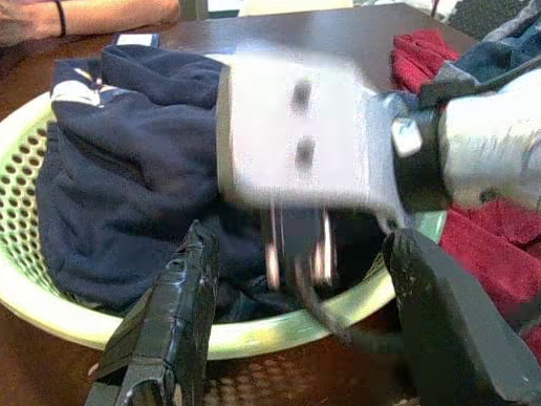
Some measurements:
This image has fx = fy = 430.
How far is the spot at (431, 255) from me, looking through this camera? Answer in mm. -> 89 mm
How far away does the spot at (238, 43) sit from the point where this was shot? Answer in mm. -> 627 mm
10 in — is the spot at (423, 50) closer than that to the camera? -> no
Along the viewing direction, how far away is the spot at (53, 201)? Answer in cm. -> 25.9 cm
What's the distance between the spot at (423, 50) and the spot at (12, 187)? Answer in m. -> 0.535 m
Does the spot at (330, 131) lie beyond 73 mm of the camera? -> yes
